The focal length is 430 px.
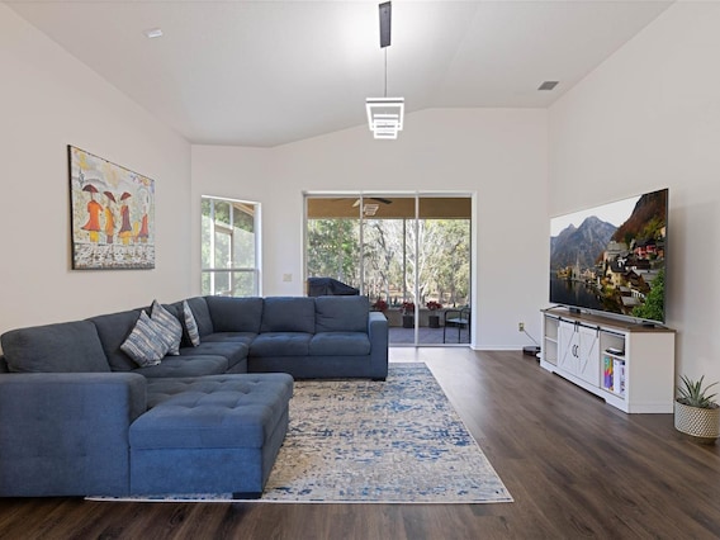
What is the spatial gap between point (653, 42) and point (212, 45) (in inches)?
156

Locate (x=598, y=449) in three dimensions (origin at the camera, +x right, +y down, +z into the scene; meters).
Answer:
(1.59, 1.20, 2.88)

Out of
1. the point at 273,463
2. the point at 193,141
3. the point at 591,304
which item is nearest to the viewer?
the point at 273,463

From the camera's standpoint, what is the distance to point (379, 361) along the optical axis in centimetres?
447

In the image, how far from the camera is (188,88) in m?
4.19

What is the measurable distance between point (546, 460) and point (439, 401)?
4.08 feet

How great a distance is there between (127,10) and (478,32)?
3102 millimetres

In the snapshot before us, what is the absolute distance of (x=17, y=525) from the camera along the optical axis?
204 centimetres

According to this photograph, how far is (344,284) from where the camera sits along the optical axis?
6510 mm

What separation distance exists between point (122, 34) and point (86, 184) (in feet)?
3.76

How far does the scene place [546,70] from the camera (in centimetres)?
507

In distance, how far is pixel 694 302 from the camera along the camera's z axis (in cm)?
353

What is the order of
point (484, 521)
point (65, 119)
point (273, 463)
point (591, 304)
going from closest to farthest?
point (484, 521), point (273, 463), point (65, 119), point (591, 304)

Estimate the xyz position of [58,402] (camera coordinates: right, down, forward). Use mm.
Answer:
(-1500, 661, 2178)

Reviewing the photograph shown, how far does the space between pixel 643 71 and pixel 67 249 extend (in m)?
5.29

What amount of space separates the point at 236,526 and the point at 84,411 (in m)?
0.95

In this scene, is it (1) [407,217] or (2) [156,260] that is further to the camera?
(1) [407,217]

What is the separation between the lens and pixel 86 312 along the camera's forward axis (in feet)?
11.3

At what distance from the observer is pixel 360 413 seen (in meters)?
3.52

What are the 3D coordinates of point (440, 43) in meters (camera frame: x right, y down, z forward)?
(0.82, -2.29, 4.39)

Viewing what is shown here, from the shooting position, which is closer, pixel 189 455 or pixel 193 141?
pixel 189 455

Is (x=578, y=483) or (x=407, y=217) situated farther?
(x=407, y=217)

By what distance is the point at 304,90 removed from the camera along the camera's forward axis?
481 cm
